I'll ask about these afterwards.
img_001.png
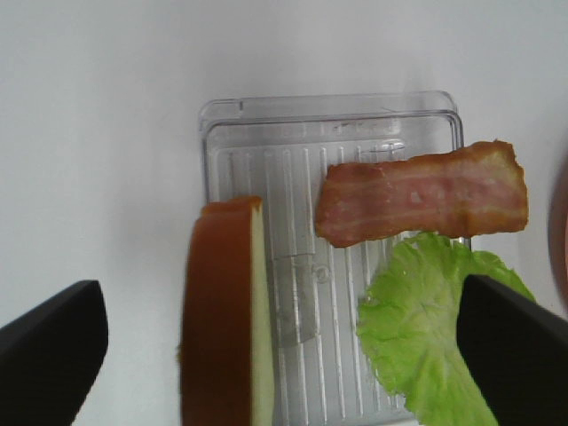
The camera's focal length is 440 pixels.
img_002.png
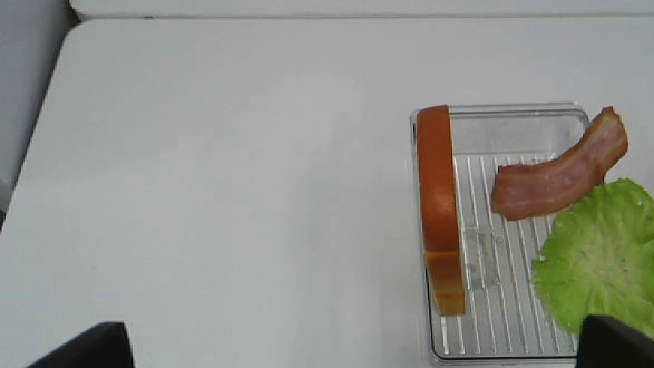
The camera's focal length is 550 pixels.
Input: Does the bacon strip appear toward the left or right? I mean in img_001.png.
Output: right
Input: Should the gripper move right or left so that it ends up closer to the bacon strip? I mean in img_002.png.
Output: right
